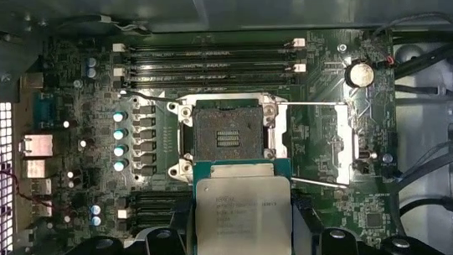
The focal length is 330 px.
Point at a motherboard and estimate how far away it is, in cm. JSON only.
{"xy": [133, 111], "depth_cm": 28.4}
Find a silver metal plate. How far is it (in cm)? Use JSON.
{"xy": [243, 212], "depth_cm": 14.9}
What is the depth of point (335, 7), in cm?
22.4
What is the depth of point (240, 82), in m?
0.283
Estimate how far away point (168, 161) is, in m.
0.283
